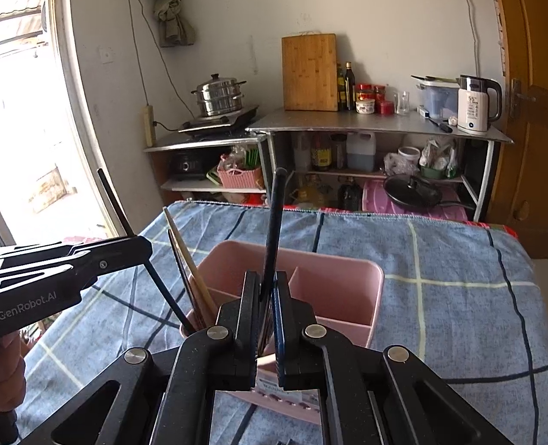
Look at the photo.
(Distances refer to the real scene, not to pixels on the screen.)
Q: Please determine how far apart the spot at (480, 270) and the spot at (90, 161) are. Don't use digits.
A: sixty-one inches
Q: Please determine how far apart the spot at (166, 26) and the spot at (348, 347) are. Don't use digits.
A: seventy-three inches
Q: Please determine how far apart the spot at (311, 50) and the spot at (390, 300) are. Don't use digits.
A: fifty-three inches
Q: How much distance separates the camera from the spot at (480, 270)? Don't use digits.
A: twelve inches
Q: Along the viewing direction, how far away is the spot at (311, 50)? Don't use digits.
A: forty-seven inches
